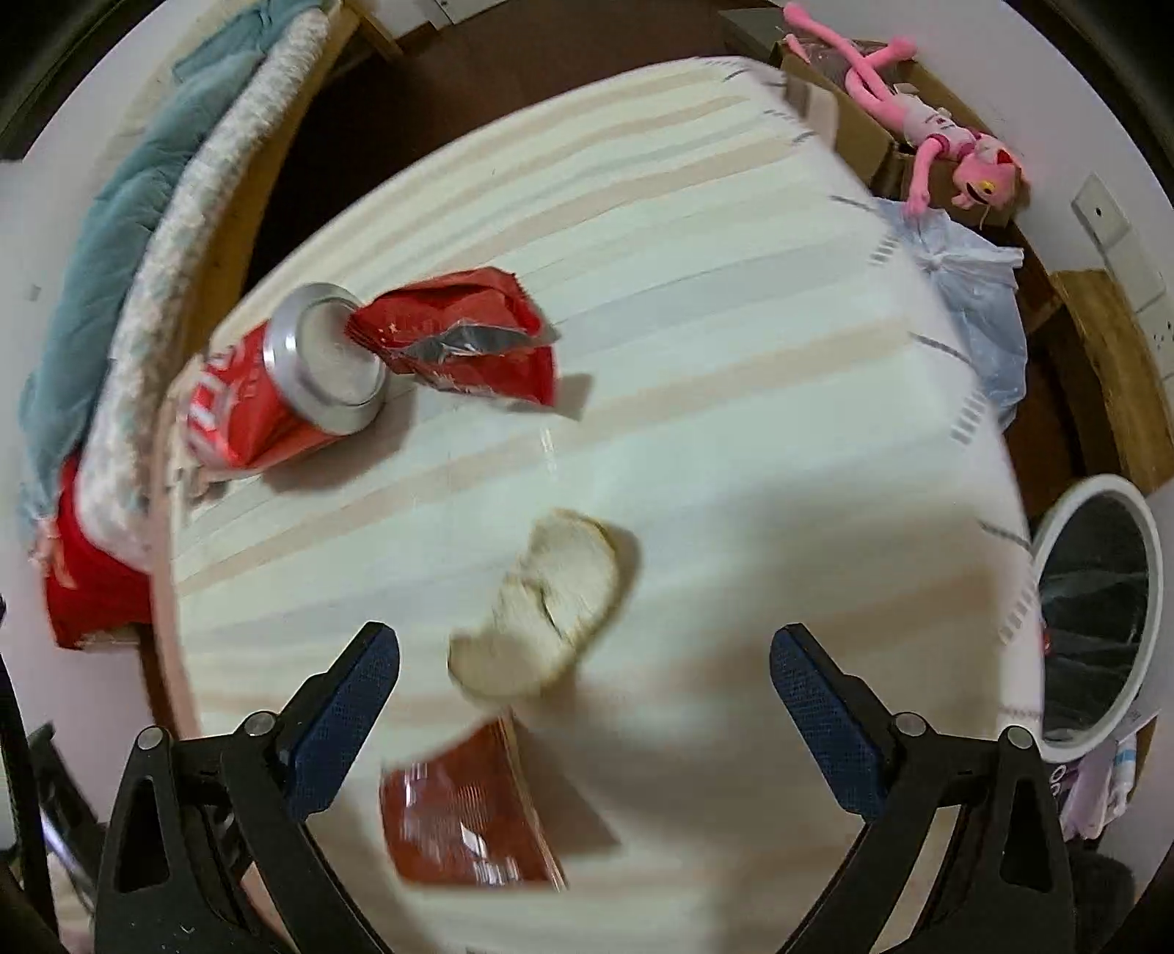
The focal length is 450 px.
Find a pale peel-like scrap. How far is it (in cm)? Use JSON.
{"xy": [549, 602], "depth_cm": 14.3}
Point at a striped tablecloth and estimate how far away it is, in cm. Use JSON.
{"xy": [733, 410], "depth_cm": 13.4}
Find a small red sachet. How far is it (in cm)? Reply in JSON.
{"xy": [470, 814], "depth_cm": 11.9}
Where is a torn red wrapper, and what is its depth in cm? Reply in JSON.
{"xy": [461, 337], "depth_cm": 12.9}
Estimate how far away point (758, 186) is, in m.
0.137
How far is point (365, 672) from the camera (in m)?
0.084
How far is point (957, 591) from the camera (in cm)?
10.4
